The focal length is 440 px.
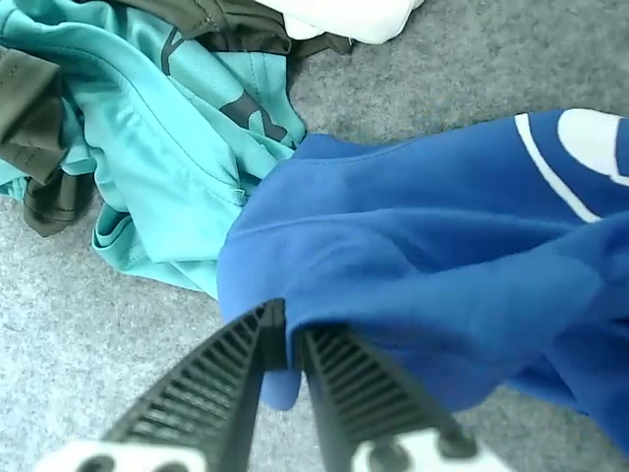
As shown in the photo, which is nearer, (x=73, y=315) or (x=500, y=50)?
(x=500, y=50)

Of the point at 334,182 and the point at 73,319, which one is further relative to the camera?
the point at 73,319

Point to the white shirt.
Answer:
(344, 12)

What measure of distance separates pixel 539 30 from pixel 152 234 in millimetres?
220

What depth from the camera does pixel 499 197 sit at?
0.18m

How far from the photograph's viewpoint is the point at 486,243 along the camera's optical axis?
16.5 centimetres

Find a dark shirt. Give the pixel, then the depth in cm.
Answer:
(44, 128), 20.1 cm

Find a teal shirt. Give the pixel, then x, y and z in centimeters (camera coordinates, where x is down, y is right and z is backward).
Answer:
(147,128), at (-5.3, -8.0, -21.7)

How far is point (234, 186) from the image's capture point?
0.658 ft

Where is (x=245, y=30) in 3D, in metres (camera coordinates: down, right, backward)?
(-0.102, -0.033, -0.220)

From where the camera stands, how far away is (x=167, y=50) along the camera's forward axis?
0.21 metres

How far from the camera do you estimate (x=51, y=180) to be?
23.3 centimetres

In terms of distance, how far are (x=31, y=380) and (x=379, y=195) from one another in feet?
0.81

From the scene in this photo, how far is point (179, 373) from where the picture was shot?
0.10 m

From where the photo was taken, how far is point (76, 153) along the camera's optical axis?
0.737ft

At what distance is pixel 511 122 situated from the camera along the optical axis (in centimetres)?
19.1

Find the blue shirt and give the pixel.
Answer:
(423, 256)

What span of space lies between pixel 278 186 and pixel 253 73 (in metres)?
0.08

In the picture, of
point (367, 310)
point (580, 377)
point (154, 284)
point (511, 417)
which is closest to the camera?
point (367, 310)

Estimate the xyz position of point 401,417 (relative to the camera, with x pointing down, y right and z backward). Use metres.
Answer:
(0.034, 0.017, -0.085)

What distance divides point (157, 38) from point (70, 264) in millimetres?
146
